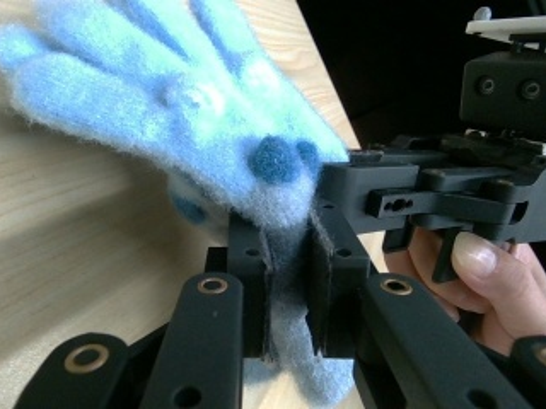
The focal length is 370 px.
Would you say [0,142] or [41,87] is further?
[0,142]

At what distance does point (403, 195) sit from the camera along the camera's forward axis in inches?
4.84

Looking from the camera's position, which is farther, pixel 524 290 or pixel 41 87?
pixel 524 290

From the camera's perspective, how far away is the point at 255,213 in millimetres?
89

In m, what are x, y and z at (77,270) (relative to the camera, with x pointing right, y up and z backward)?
(-0.057, -0.019, -0.104)

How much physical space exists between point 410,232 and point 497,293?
0.043m

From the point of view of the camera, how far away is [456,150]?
0.173 metres

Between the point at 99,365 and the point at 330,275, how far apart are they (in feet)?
0.141

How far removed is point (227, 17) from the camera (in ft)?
0.304

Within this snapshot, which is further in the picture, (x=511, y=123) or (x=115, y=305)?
(x=511, y=123)

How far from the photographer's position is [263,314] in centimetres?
7.7

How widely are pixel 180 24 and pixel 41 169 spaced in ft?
0.194

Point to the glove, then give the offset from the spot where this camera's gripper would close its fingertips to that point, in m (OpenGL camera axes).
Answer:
[169, 94], offset (-0.025, 0.032, 0.033)

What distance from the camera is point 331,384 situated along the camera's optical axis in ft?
0.290

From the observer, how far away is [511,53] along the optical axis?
17.3cm

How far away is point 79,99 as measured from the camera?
0.244 ft

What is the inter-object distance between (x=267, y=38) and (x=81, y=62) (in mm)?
245

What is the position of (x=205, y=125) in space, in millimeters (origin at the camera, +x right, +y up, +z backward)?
(-15, 18, -83)
